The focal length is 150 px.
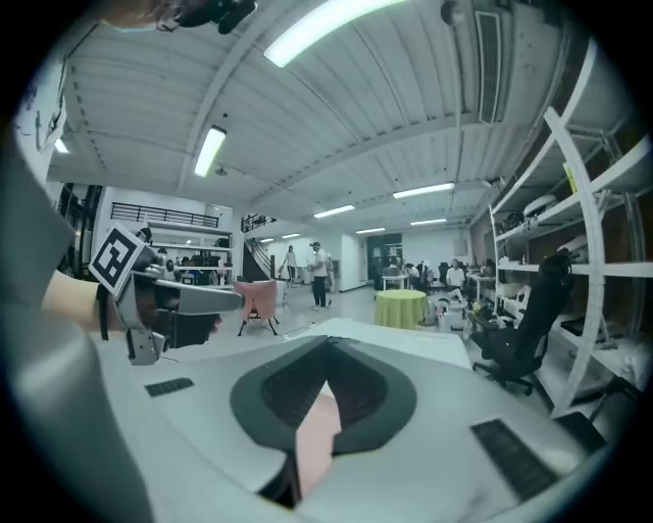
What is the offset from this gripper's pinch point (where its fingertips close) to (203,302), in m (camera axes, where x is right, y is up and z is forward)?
(-0.129, 0.003, 0.033)

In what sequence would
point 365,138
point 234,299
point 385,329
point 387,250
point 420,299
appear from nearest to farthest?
1. point 234,299
2. point 385,329
3. point 420,299
4. point 365,138
5. point 387,250

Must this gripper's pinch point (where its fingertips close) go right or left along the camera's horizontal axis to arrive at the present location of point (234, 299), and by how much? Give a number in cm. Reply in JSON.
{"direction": "left", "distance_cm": 10.3}

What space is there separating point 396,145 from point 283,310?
4.01 meters

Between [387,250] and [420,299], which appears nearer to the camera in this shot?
[420,299]

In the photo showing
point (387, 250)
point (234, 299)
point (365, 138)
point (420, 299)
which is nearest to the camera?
point (234, 299)

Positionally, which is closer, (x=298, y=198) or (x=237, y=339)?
(x=237, y=339)

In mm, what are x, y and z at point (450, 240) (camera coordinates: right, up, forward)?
(4455, 599, 4636)

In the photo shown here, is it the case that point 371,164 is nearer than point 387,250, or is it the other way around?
point 371,164

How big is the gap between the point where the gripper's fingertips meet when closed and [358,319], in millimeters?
3250

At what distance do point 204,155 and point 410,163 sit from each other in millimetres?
3365

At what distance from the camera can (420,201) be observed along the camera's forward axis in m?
3.94

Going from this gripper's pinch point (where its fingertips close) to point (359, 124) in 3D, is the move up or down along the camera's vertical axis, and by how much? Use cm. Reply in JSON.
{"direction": "up", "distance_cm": 183.7}

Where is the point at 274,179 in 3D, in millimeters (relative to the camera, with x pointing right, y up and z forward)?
(-1136, 1716, 3079)

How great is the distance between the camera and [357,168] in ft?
8.82

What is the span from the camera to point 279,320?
2.89m

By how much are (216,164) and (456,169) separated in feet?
15.16

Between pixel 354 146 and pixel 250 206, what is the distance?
326.6 cm

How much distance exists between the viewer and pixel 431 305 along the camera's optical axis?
93.21 inches

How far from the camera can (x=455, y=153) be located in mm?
1854

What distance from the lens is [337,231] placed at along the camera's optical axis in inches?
205.33

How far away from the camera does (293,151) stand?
2.24m

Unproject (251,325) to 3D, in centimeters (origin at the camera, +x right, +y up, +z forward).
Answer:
(-138.5, -125.8, 253.6)

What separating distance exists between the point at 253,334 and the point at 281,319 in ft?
2.66

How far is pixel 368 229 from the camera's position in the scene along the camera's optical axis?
17.823ft

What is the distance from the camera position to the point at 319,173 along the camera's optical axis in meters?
2.55

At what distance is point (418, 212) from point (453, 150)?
10.439 feet
